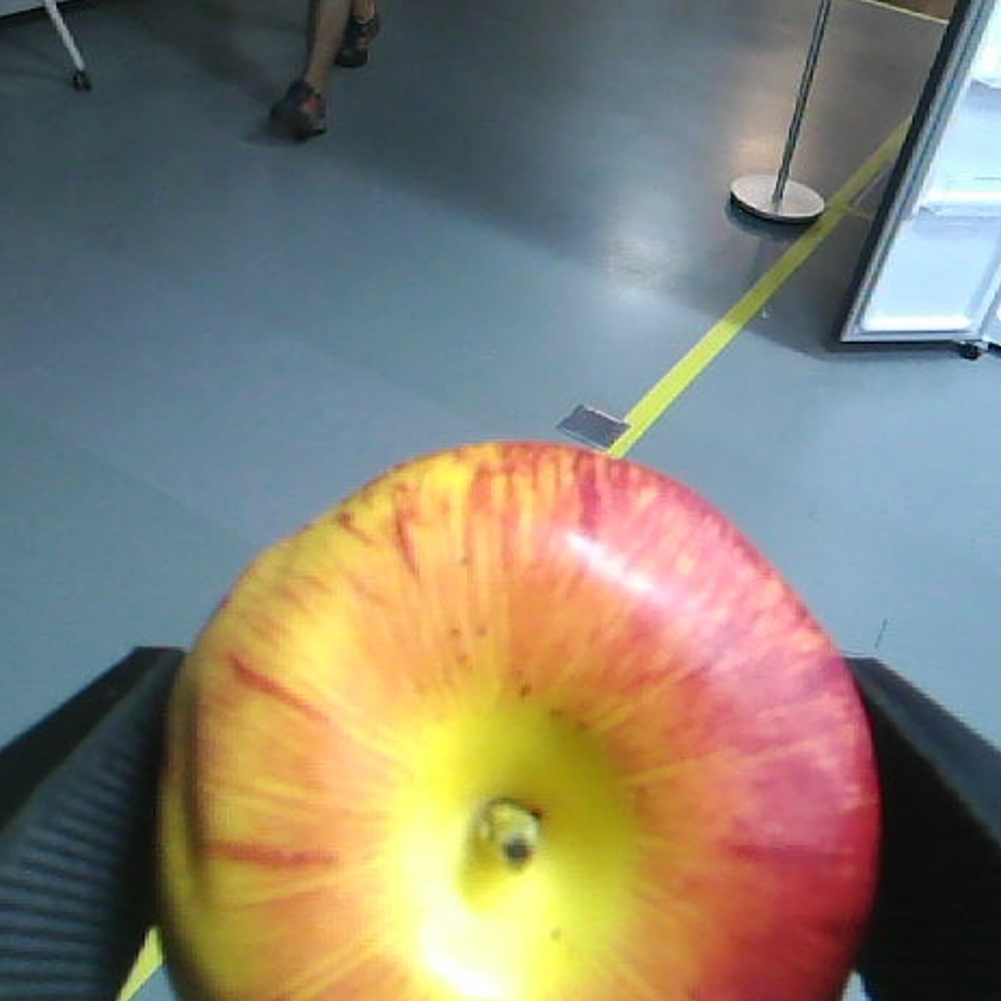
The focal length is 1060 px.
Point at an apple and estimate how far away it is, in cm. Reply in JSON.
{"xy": [522, 744], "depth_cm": 10.0}
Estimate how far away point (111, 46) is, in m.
3.388
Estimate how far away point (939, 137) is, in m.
2.110
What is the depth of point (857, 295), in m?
2.368
